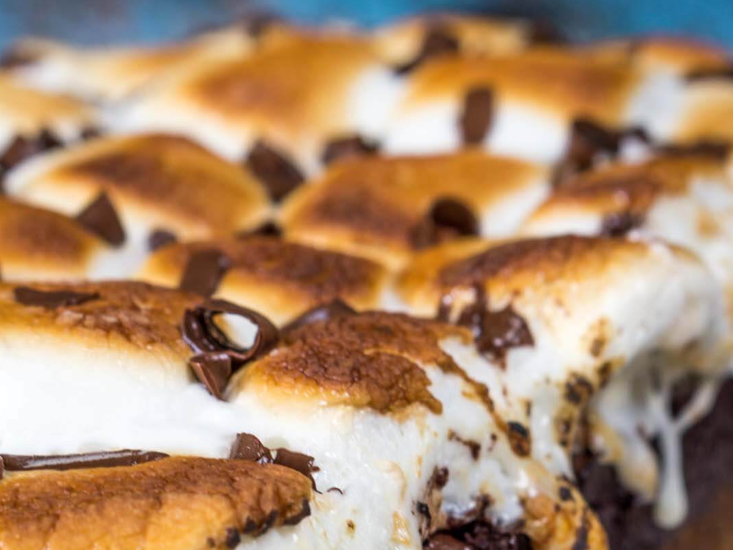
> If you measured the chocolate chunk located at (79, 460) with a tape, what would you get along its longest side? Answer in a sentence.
I'd put the chocolate chunk located at (79, 460) at 2.4 centimeters.
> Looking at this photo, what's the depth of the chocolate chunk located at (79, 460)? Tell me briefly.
34.9 centimeters from the camera.
